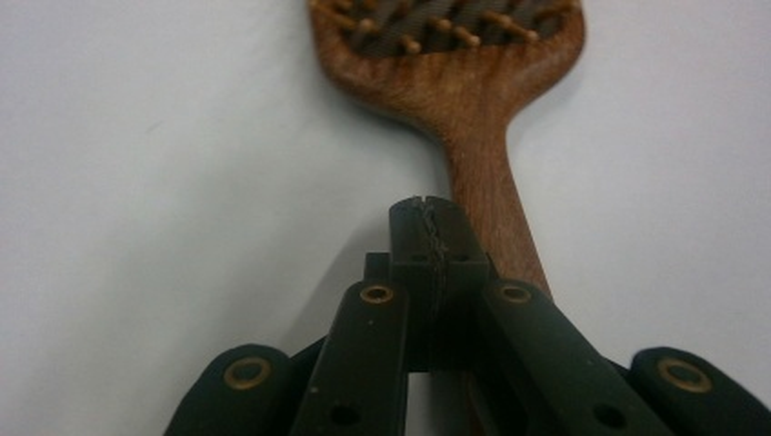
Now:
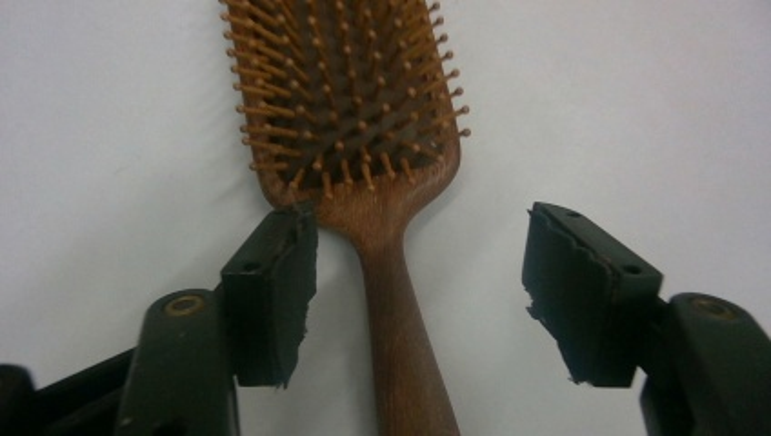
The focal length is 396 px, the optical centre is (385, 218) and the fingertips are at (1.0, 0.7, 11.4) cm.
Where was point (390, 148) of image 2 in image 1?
[495, 6]
